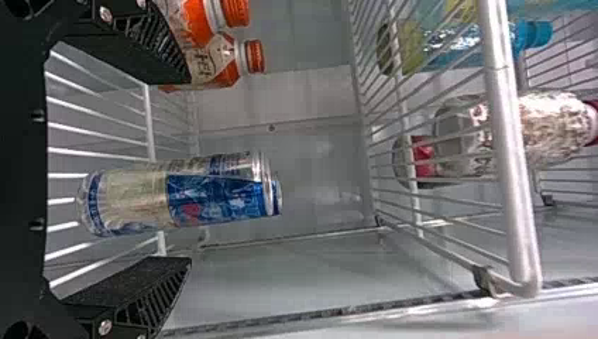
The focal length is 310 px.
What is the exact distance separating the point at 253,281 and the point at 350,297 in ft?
0.36

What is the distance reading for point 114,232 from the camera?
0.23 metres

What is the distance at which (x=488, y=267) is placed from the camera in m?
0.21

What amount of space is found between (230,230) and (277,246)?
93mm

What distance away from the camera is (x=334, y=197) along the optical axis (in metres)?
0.51

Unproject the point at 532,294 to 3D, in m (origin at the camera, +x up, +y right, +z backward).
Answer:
(-0.072, 0.129, -0.172)

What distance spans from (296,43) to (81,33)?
17.31 inches

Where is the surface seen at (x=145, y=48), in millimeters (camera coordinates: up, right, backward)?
(55, -73, -141)

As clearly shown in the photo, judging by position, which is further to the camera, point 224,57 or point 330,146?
point 330,146

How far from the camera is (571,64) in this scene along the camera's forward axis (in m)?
0.49

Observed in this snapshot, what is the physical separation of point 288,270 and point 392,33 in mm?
283

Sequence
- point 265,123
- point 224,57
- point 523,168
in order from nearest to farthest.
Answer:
1. point 523,168
2. point 224,57
3. point 265,123

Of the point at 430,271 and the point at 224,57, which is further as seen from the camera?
the point at 224,57

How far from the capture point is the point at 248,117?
0.51 m

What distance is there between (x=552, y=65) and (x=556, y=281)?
43.7 centimetres

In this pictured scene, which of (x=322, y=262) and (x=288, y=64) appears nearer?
(x=322, y=262)

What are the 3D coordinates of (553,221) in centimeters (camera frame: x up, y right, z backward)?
(-7.0, 33.1, -40.2)

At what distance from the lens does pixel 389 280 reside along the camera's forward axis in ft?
0.87

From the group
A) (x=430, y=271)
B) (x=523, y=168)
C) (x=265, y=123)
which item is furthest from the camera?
(x=265, y=123)

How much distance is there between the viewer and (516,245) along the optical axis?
170 millimetres

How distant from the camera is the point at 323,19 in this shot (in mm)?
523

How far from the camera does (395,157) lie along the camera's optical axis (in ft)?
1.25

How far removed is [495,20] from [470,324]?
0.18 meters
